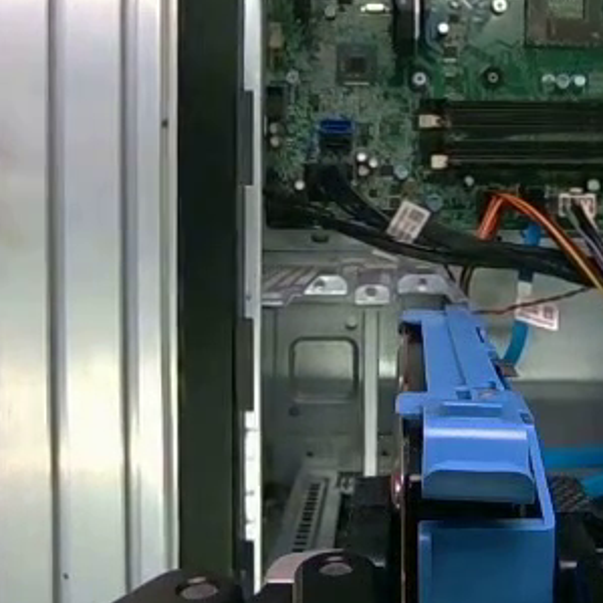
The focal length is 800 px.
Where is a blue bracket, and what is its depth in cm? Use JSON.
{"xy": [485, 559], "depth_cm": 12.4}
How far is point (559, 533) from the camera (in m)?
0.13
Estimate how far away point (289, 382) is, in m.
0.43
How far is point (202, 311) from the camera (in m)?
0.26
